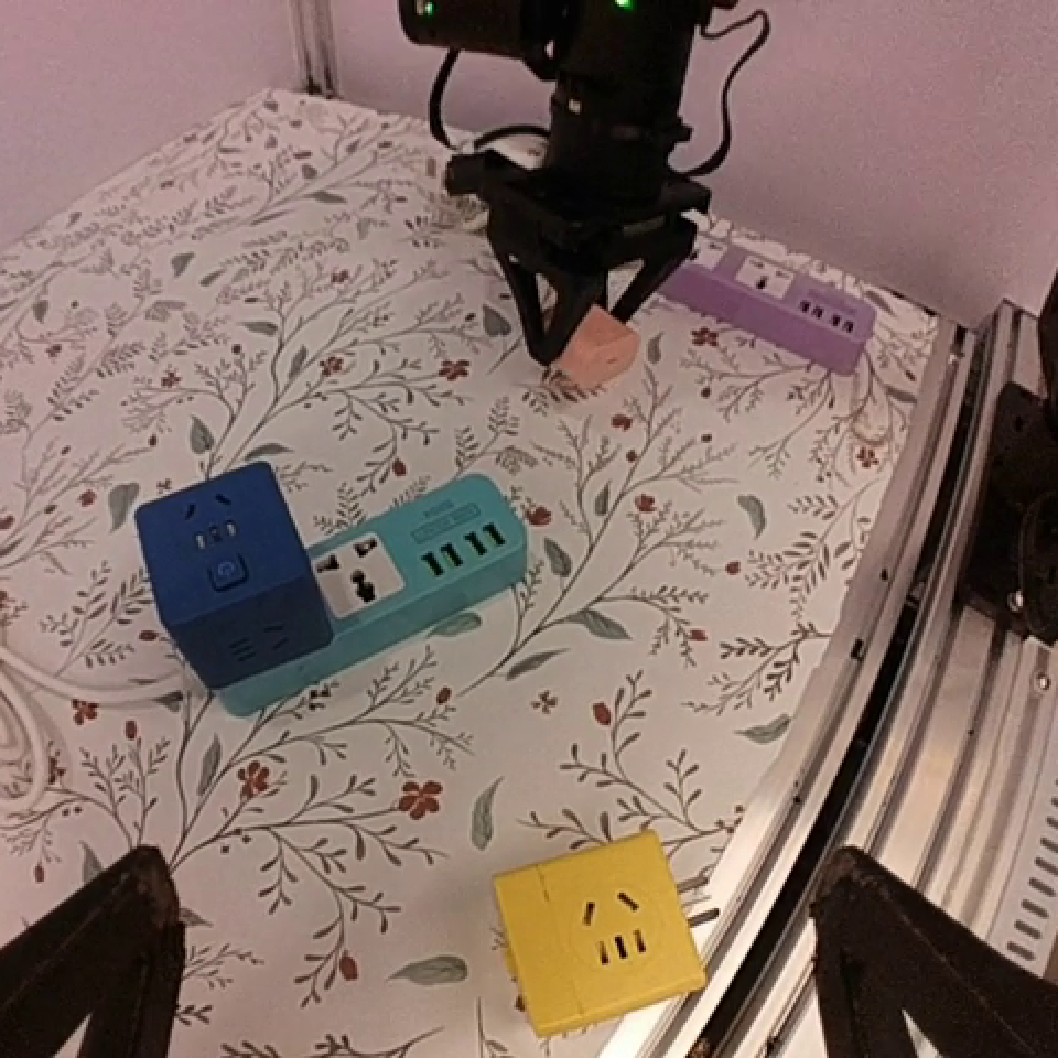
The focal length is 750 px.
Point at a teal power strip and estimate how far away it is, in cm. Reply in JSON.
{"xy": [444, 552], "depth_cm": 33.7}
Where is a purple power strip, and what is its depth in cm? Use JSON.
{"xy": [792, 309], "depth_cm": 43.5}
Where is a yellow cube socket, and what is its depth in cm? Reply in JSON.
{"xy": [596, 920], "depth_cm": 21.9}
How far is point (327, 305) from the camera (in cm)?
48.0
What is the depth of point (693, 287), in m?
0.47
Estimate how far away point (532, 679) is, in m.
0.33
